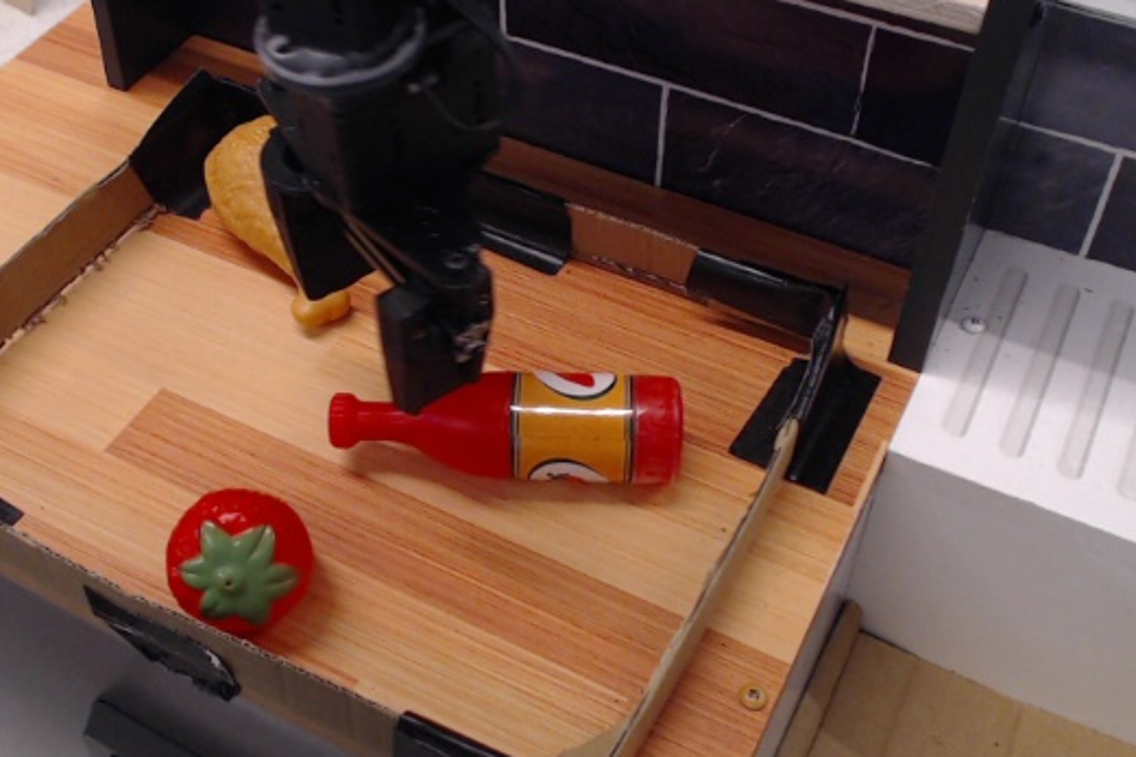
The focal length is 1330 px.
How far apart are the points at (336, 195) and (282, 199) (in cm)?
4.0
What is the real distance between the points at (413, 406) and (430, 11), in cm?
10.9
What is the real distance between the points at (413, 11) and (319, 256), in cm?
10.3
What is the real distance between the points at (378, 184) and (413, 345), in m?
0.042
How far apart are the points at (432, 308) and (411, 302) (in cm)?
0.6
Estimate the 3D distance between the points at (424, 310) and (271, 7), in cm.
8.2
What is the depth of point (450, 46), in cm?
32.0
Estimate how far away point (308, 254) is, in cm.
39.4
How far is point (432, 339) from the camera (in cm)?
34.3
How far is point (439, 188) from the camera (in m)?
0.341
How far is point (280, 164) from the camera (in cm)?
37.2
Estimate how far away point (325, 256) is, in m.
0.399
